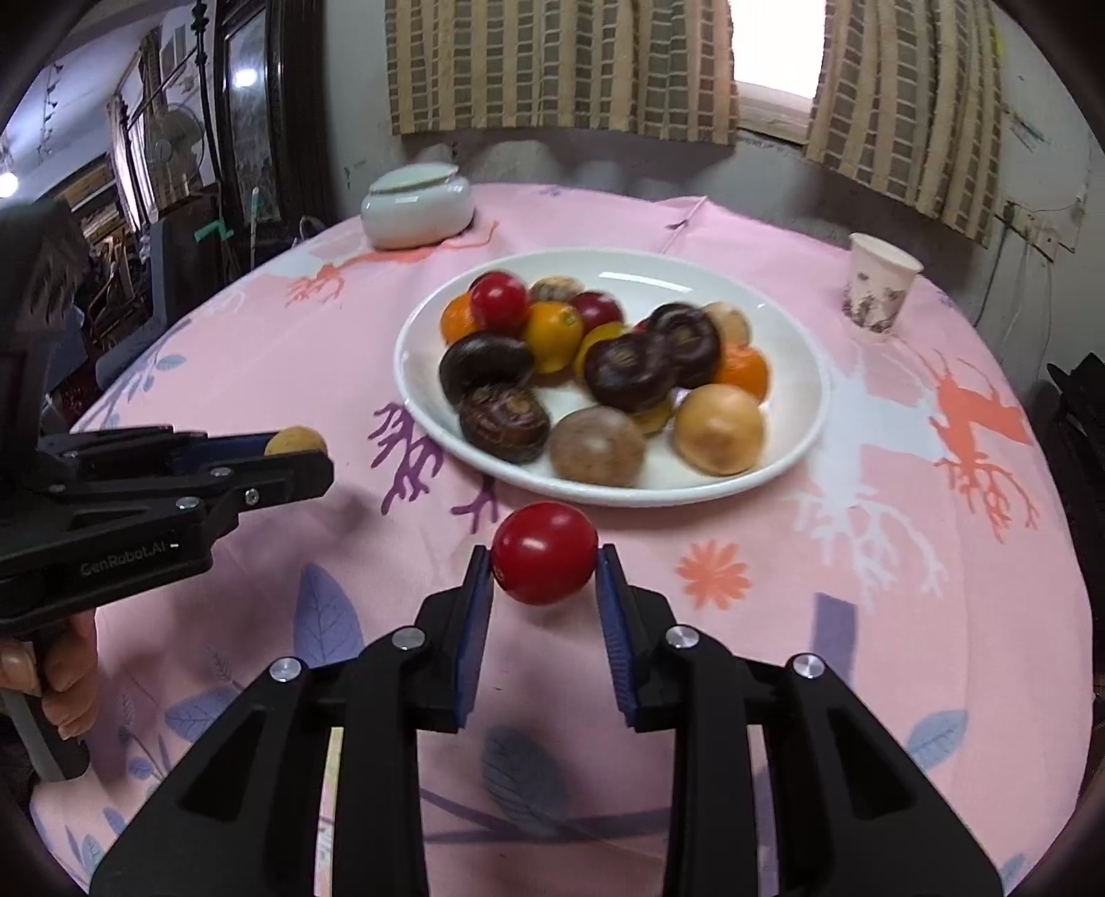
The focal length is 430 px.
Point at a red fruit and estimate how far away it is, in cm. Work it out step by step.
Pixel: (546, 559)
Endpoints: (544, 501), (544, 605)
Size in pixels = 605 - 501 = 104 px
True size ≈ 3.1 cm
Distance from the camera = focal length · true size / size in pixels = 430 · 3.1 / 104 = 12.8 cm
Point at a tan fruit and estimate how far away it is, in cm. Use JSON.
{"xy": [295, 441], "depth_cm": 13.4}
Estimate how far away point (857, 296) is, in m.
0.274
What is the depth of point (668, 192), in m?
0.843
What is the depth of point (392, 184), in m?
0.377
